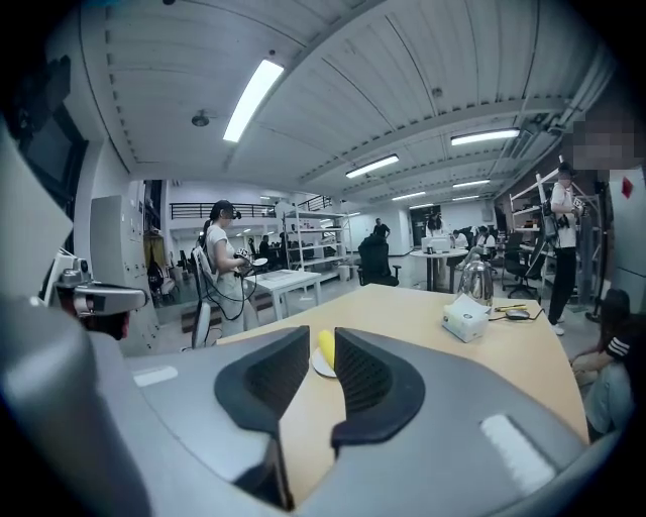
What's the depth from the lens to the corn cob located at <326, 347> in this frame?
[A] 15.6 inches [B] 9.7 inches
[A]
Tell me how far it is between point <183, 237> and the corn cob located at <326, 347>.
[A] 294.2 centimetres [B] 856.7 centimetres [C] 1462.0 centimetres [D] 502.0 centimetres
[B]
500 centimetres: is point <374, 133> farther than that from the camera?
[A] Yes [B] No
[B]
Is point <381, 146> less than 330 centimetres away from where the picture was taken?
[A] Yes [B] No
[A]
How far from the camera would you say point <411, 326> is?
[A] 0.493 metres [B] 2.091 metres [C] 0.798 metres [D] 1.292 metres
[A]
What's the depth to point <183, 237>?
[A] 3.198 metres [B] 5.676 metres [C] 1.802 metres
[B]
